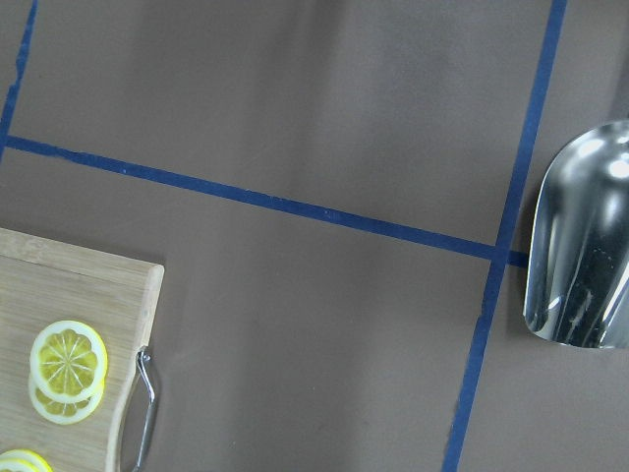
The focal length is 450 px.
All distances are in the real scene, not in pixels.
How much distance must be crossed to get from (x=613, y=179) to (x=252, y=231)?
24.1 centimetres

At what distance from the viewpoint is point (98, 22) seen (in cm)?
36.4

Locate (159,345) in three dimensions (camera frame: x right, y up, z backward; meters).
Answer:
(-0.118, -0.084, -0.344)

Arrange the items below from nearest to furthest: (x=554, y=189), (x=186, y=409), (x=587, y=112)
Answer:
1. (x=554, y=189)
2. (x=587, y=112)
3. (x=186, y=409)

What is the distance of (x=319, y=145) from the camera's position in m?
0.34

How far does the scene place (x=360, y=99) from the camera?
1.097ft

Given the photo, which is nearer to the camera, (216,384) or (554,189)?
(554,189)

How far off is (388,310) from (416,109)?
146 millimetres

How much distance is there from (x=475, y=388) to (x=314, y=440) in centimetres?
12.0

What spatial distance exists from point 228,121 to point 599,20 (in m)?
0.27

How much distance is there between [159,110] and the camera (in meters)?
0.35

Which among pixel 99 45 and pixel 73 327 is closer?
pixel 73 327

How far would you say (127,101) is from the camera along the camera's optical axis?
35.7 centimetres

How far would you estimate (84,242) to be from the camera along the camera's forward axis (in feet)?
1.17

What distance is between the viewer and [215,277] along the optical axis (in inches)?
13.45

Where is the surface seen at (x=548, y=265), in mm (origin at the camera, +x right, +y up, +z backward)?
(151, -20, -295)

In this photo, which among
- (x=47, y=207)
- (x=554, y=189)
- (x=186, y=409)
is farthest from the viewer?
(x=47, y=207)

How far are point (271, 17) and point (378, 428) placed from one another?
1.029ft

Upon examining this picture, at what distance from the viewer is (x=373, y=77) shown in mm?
334

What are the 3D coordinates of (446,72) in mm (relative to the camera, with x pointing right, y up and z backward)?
(94, 117, -327)

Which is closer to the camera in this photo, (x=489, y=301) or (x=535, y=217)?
(x=535, y=217)

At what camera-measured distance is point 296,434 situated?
329 mm

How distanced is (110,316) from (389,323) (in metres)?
0.20
